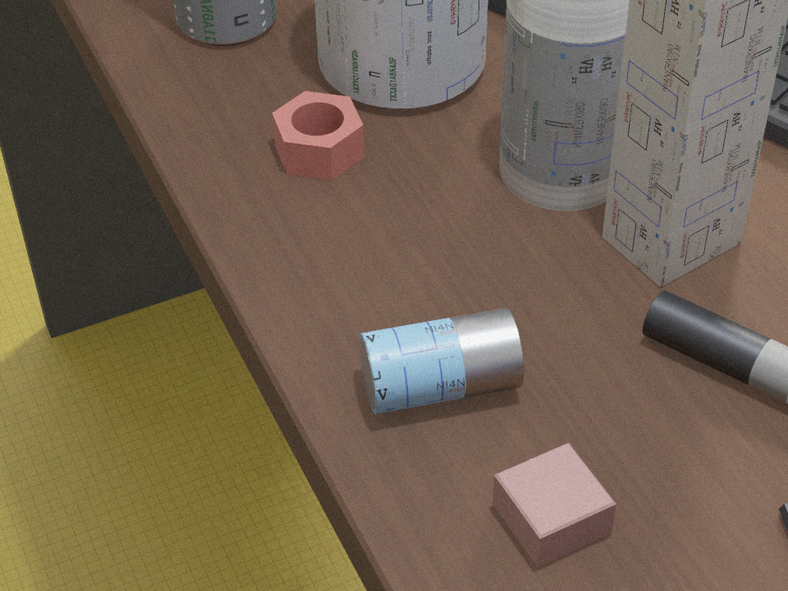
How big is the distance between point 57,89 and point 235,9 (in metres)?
0.602

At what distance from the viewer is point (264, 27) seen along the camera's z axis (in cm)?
80.3

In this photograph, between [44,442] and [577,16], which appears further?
[44,442]

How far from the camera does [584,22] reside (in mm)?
636

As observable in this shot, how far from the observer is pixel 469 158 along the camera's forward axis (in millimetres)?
738

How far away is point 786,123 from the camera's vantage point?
2.400ft

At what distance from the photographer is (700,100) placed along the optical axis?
0.605m

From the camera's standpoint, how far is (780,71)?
75.4 cm

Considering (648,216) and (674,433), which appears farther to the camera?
(648,216)

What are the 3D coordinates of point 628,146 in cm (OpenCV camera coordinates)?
(9.9, -6.3, 64.9)

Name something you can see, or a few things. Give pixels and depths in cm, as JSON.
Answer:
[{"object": "battery", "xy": [719, 343], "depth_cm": 62.8}]

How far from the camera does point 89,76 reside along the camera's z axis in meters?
1.350

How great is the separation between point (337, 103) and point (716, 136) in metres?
0.193

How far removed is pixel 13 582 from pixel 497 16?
759 mm

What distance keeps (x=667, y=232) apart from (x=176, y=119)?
25.5 centimetres

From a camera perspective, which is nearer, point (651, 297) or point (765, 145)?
point (651, 297)

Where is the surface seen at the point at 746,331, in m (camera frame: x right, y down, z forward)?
(0.144, 0.015, 0.630)

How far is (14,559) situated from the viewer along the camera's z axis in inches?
53.33
